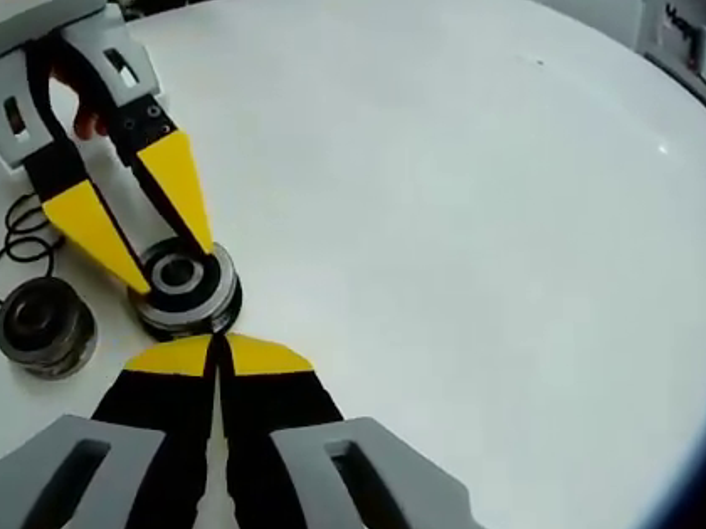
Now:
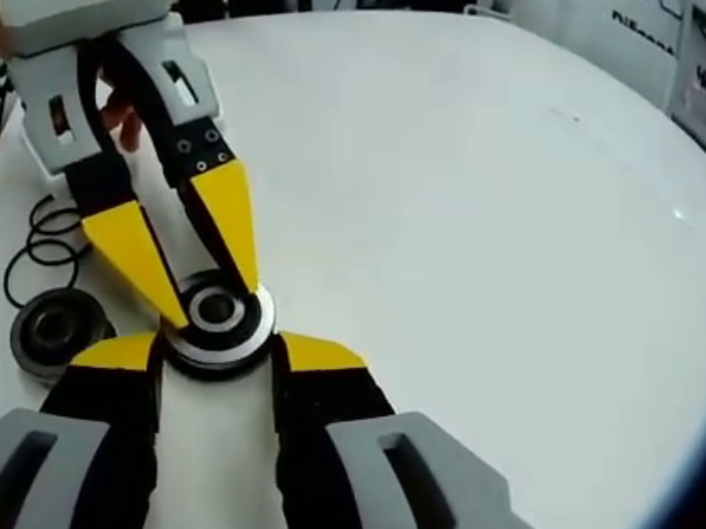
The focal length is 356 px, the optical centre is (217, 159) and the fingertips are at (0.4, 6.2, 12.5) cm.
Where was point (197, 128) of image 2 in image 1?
[139, 106]
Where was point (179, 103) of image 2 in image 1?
[121, 86]
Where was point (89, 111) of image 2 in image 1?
[41, 107]
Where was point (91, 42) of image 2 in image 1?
[36, 43]
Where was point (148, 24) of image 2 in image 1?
[87, 18]
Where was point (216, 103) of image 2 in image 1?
[155, 81]
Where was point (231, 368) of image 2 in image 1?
[195, 327]
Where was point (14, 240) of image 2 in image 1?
out of view
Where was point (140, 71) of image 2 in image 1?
[84, 62]
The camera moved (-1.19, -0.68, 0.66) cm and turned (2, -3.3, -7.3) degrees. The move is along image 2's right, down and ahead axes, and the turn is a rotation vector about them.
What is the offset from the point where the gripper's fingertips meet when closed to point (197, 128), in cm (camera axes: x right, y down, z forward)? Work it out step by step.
Same point in image 1: (139, 106)
Lens distortion: small
Corrected for the turn = (139, 106) rotated by (-2, 3.3, 7.3) degrees = (167, 111)
Parallax in x = 167 - 197 = -30 px
Pixels from centre = 167 - 217 = -50 px
Depth = (focal length * move right - pixels from centre * move ahead) / parallax = (356 * (-1.19) - (-50) * 0.66) / (-30) = (-423.64 - (-33)) / (-30) = -390.64 / (-30) = 13.0 cm
Right of the camera = (x - centre x) * depth / focal length = (197 - 217) * 13.0 / 356 = -0.7 cm
Down from the camera = (y - centre y) * depth / focal length = (128 - 159) * 13.0 / 356 = -1.1 cm
Offset = (right, down, depth) - fingertips = (-0.7, -1.1, 13.0) - (0.4, 6.2, 12.5) = (-1.1, -7.3, 0.5) cm
Between the fingers? no
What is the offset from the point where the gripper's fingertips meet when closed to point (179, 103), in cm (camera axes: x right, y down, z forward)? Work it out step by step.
Same point in image 1: (121, 86)
Lens distortion: too large to triangulate
Estimated depth ~ 14.0 cm
Right of the camera = (x - centre x) * depth / focal length = (179 - 217) * 14.0 / 356 = -1.5 cm
Down from the camera = (y - centre y) * depth / focal length = (103 - 159) * 14.0 / 356 = -2.2 cm
Offset = (right, down, depth) - fingertips = (-1.5, -2.2, 14.0) - (0.4, 6.2, 12.5) = (-1.9, -8.4, 1.5) cm
Between the fingers? no
